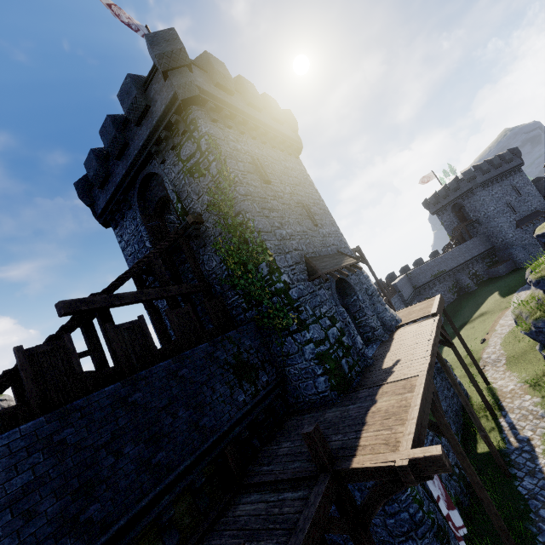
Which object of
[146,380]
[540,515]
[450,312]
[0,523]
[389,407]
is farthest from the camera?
[450,312]

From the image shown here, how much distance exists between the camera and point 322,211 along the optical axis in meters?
18.0

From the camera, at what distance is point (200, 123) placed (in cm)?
1214

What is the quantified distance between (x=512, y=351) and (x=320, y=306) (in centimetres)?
1659

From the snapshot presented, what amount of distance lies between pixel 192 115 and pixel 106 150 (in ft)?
19.4

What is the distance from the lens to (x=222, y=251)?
1202 centimetres

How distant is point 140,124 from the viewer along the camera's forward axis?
13586mm

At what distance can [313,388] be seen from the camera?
416 inches

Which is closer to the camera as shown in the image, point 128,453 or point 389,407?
point 128,453

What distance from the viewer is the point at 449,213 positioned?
4994cm

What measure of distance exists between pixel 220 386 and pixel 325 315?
542cm

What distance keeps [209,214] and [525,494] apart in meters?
16.3

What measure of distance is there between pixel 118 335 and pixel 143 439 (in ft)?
9.90

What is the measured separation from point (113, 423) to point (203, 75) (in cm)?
1472

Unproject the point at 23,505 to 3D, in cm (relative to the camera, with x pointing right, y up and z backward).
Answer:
(-416, -389, -455)

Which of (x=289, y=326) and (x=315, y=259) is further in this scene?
(x=315, y=259)

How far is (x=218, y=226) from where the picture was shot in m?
12.1

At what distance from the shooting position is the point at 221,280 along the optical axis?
40.4 ft

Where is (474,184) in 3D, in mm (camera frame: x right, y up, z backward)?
(32007, 13948, -43125)

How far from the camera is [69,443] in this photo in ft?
17.6

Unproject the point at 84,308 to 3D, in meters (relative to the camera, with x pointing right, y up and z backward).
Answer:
(-5.31, -1.02, -7.70)

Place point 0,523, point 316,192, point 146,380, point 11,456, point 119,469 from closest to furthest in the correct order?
point 0,523, point 11,456, point 119,469, point 146,380, point 316,192

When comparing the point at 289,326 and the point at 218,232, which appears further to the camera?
the point at 218,232
